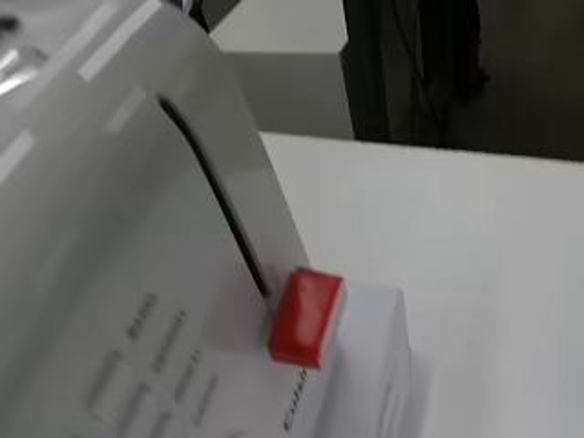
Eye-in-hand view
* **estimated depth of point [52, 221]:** 106 mm
